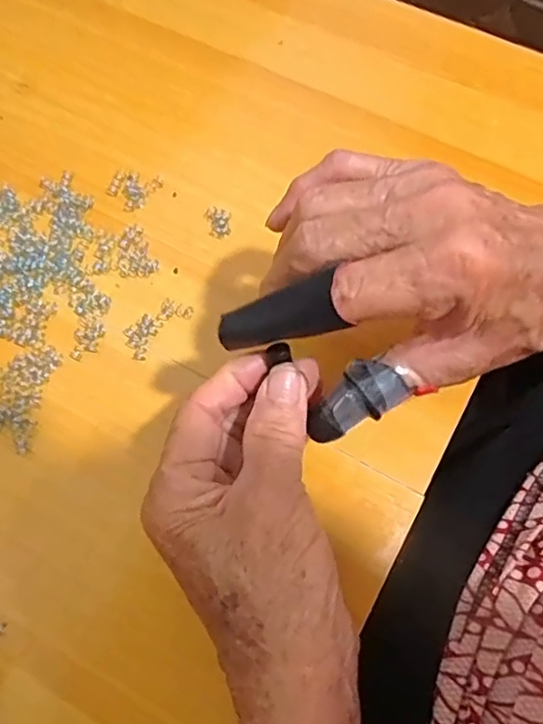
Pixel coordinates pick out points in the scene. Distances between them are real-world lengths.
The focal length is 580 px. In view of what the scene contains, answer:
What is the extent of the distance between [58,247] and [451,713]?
0.30m

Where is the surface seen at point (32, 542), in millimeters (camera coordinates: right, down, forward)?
(-117, 88, 271)

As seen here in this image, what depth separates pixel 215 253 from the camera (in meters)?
0.34

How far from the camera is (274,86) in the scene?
0.39m

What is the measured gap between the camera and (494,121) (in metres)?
0.38

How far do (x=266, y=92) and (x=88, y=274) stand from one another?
0.17 meters

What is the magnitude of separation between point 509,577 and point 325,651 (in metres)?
0.11

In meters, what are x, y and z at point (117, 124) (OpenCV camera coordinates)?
(-0.098, -0.149, 0.369)

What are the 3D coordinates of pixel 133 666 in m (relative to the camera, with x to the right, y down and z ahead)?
(-0.062, 0.138, 0.253)

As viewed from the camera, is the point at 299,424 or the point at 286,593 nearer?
the point at 286,593

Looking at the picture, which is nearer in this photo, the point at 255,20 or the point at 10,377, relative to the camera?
the point at 10,377

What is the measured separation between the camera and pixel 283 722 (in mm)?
177

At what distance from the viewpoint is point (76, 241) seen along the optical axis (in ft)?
1.09

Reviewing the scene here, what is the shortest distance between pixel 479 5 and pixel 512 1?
1.59 inches

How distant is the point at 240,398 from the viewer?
0.24 meters

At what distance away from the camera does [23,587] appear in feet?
0.86

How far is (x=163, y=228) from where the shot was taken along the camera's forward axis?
0.34 metres

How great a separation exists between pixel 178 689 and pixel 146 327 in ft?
0.59

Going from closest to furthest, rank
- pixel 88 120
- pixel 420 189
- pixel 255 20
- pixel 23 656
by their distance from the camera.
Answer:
1. pixel 420 189
2. pixel 23 656
3. pixel 88 120
4. pixel 255 20

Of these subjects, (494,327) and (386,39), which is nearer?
(494,327)

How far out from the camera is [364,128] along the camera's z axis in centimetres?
37.4

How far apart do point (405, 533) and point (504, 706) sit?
79 millimetres

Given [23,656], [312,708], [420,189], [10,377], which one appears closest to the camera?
[312,708]
